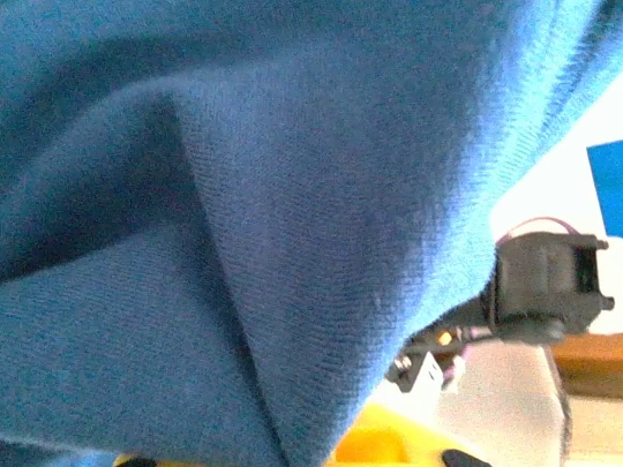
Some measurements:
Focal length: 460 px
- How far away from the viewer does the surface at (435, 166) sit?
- Approximately 0.066 m.
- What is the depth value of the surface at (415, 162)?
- Approximately 0.068 m.
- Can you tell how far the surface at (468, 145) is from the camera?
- Approximately 0.066 m.
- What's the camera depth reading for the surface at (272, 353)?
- Approximately 0.068 m.
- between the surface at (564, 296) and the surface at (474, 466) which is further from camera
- The surface at (564, 296).
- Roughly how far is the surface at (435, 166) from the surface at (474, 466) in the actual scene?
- Approximately 0.041 m.
